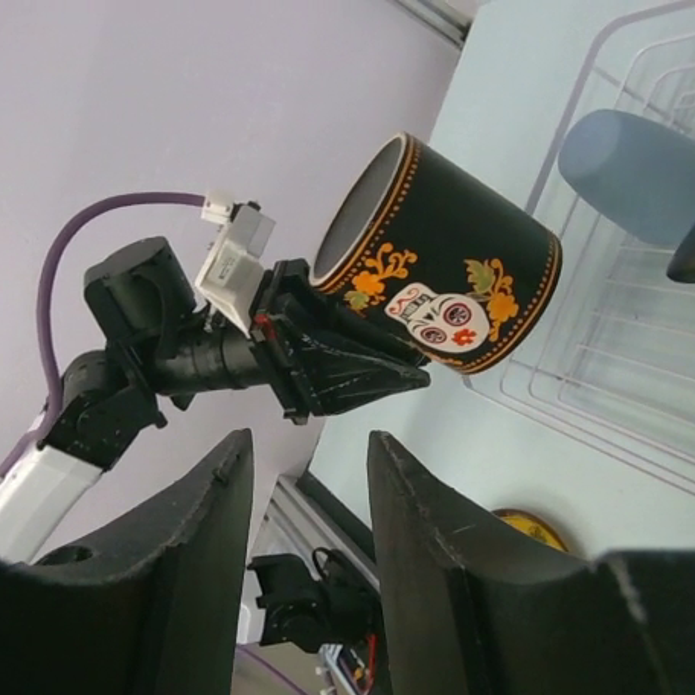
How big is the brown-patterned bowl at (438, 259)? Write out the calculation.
Real size ≈ 13.2 cm
Edges: (345, 199), (532, 324)
Apparent size = √((532 - 345)² + (324 - 199)²) = 225 px
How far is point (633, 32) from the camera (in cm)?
57.5
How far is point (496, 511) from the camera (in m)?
0.562
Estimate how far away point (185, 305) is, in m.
0.436
